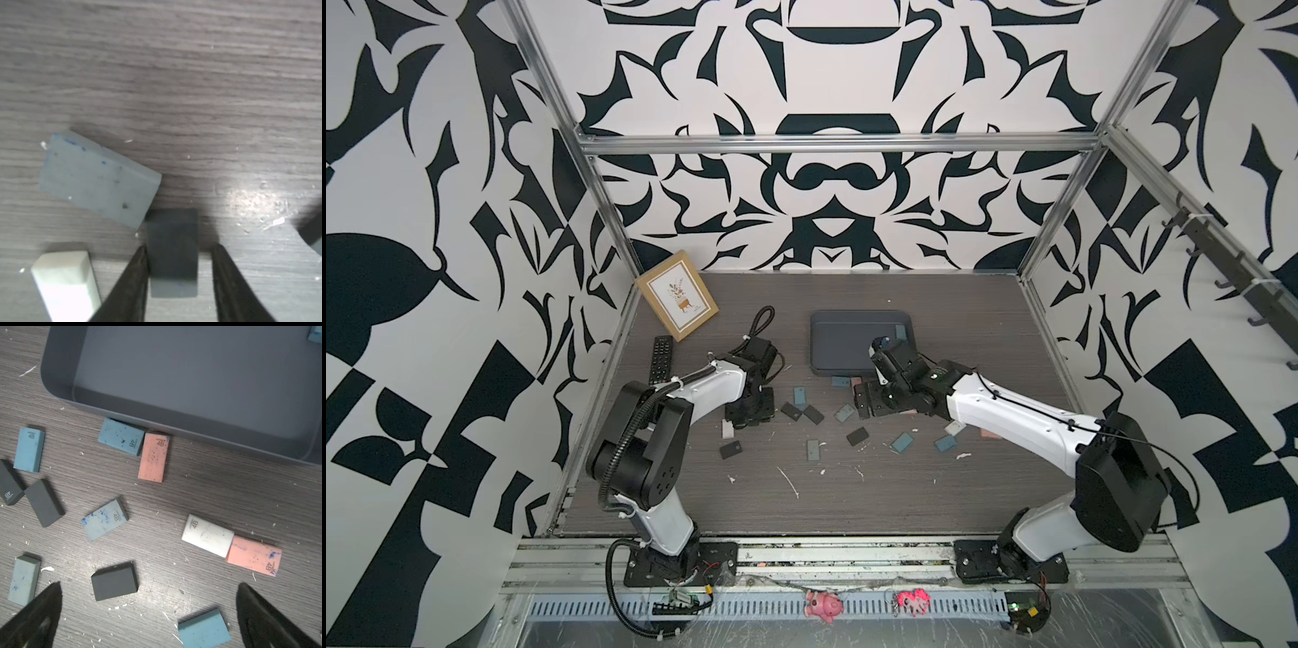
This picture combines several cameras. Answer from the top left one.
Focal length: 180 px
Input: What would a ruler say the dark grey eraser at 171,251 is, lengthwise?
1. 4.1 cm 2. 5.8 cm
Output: 1.
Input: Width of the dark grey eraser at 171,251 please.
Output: 2.3 cm
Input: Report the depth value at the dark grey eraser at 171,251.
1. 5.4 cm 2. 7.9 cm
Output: 2.
